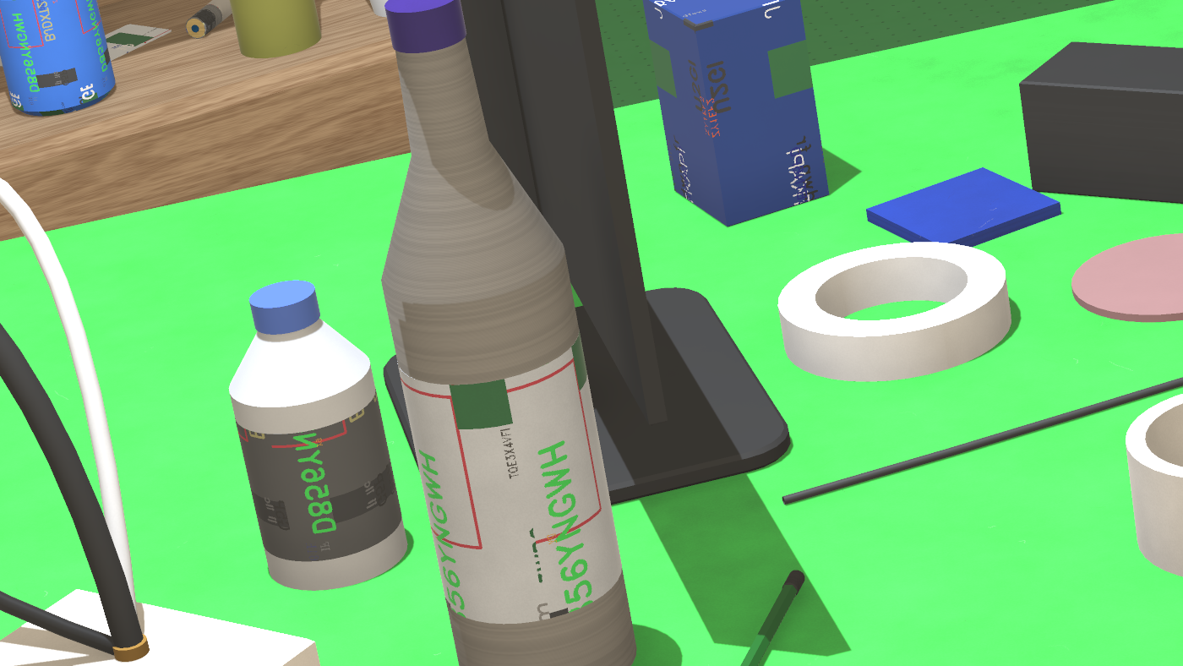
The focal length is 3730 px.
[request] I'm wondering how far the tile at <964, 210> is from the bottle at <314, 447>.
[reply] roughly 0.45 m
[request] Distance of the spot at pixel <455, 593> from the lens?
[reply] roughly 1.56 m
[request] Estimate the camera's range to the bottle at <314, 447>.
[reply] roughly 1.67 m
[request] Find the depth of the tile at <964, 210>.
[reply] roughly 1.97 m
